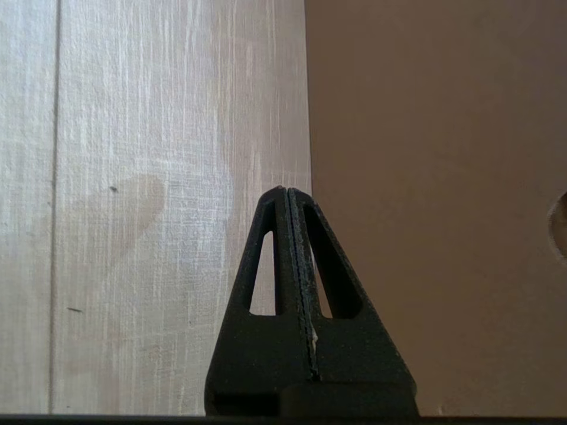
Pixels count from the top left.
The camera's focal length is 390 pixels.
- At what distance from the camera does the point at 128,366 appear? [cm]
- About 15.2 cm.
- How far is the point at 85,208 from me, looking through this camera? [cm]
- About 13.9 cm.
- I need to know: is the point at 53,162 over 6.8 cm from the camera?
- Yes.
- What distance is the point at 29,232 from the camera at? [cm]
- About 12.8 cm.
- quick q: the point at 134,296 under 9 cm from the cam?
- No.
